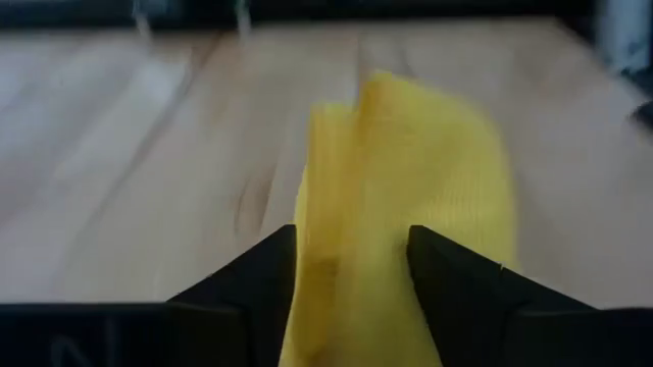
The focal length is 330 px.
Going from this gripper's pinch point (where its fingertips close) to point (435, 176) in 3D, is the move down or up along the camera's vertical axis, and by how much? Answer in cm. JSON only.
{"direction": "up", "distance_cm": 2.3}

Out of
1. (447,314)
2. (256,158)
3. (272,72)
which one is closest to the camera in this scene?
(447,314)

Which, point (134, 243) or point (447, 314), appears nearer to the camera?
point (447, 314)

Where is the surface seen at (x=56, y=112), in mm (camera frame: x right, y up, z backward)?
(-212, 58, -254)

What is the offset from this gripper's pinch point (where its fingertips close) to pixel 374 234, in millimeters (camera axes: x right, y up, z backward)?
(6, 2, -9)

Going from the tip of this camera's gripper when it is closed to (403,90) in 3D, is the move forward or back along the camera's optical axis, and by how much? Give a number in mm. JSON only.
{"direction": "forward", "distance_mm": 47}

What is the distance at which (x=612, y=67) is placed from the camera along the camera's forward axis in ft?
0.842

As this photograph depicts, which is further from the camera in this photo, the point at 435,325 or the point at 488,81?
the point at 488,81

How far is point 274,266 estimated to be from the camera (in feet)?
0.252

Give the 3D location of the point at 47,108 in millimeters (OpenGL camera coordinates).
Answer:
(-223, 62, -258)

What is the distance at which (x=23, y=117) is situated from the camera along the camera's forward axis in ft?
0.821

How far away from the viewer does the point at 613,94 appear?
23.4 centimetres

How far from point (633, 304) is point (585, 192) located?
0.063 meters

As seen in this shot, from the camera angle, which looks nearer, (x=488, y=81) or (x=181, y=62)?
(x=488, y=81)

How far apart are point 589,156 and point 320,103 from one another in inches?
6.80

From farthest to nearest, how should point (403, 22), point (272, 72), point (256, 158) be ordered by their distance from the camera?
point (403, 22) > point (272, 72) > point (256, 158)

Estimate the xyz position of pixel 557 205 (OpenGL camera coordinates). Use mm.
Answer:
(117, -10, -168)

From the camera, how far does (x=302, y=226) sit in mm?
130

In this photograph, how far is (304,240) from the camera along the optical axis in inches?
4.92

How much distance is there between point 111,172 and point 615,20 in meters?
0.379

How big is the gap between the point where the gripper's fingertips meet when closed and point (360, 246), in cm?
0.7

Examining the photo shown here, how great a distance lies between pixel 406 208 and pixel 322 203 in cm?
3.2

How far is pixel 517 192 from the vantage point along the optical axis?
17.5 centimetres

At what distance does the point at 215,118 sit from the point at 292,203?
0.104 metres

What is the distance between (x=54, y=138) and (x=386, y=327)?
0.848 feet

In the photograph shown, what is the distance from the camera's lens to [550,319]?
4.9cm

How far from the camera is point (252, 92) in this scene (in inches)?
10.23
